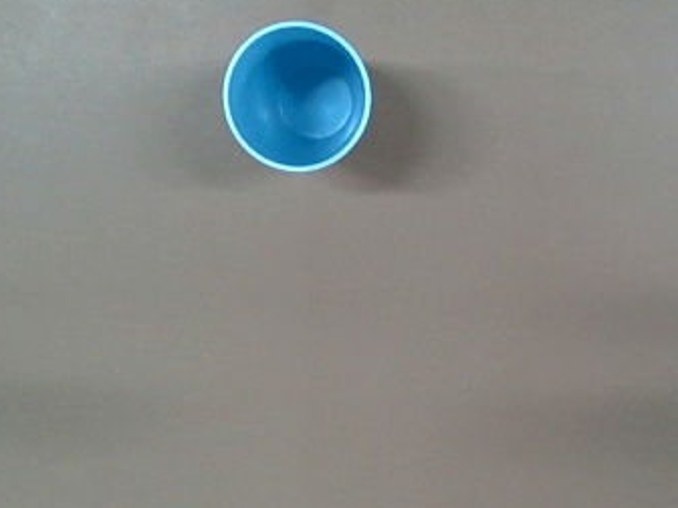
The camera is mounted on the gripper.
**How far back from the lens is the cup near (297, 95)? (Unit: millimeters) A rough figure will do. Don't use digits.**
five hundred thirty-one millimetres

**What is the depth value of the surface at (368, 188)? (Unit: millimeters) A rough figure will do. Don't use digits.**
five hundred thirty-seven millimetres

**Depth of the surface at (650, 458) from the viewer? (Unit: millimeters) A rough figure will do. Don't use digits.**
five hundred forty-eight millimetres

